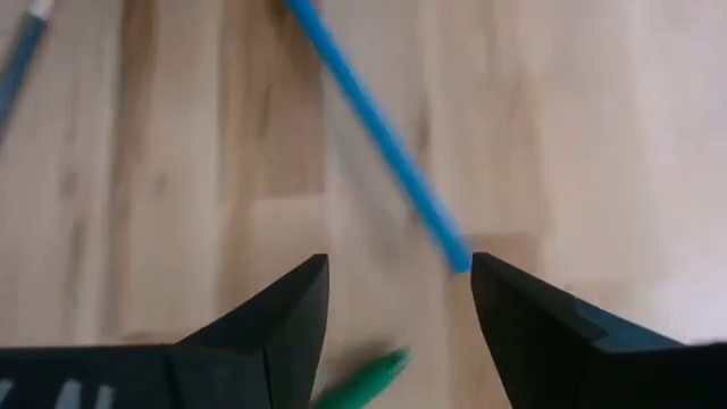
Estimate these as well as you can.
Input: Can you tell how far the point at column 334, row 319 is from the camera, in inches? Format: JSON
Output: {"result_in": 5.5}
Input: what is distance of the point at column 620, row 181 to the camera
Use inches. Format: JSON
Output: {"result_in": 6.0}
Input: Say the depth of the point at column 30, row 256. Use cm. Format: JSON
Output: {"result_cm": 14.2}
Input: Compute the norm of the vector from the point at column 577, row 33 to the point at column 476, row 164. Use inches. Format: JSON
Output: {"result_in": 3.0}
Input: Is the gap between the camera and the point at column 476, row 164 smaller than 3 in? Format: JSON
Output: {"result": false}
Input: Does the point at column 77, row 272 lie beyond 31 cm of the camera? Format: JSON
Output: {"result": false}
